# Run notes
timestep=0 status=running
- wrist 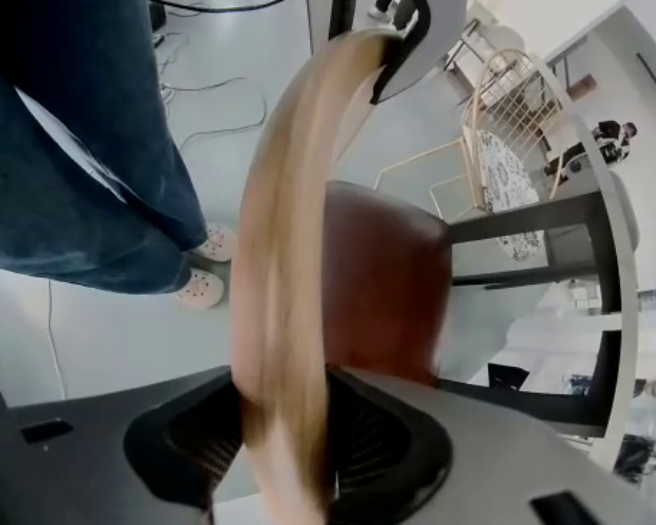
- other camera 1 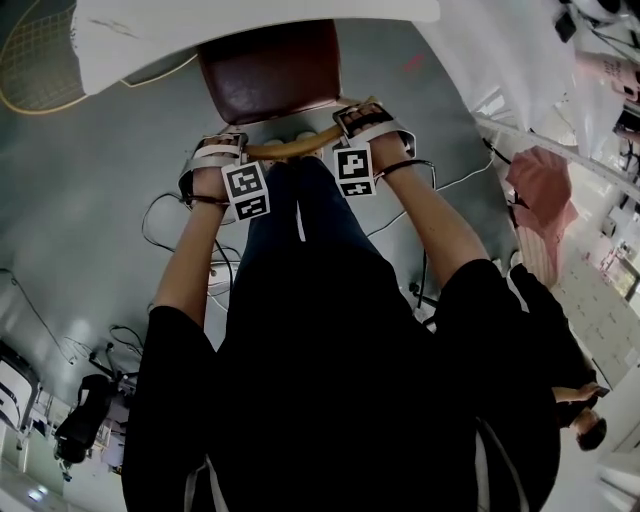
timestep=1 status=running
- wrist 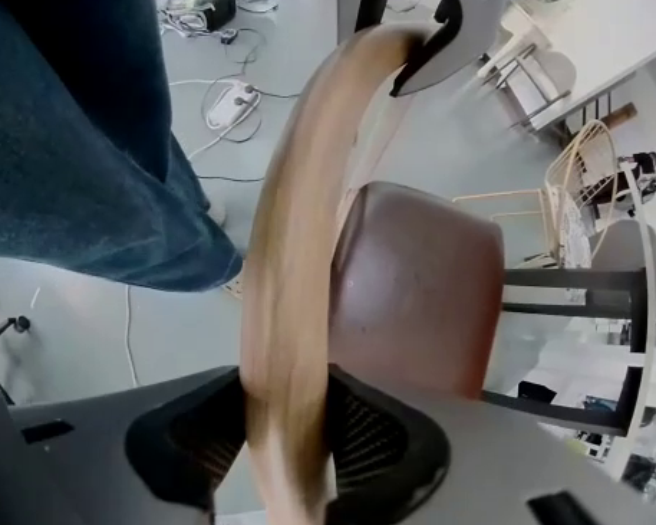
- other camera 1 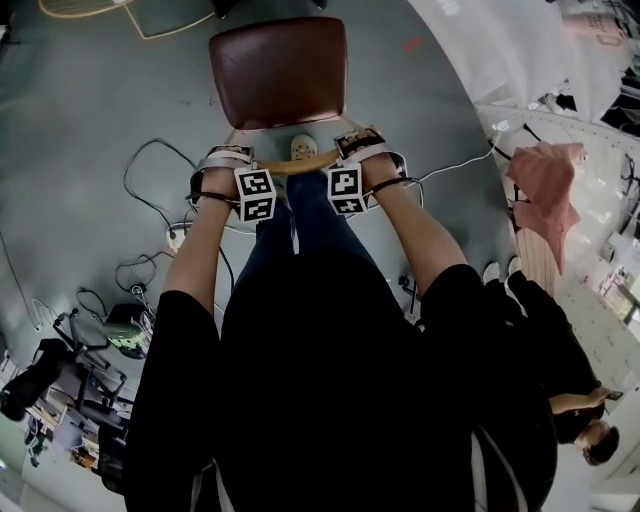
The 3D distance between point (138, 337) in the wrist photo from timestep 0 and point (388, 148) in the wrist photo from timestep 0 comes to 1.35 meters.
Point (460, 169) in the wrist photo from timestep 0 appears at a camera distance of 1.28 meters.
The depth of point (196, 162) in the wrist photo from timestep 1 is 0.66 meters.
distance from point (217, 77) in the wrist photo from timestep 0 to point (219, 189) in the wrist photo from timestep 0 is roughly 0.61 meters
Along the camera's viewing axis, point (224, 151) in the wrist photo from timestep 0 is 0.72 meters out.
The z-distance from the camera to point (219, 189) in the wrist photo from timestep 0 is 0.70 meters.
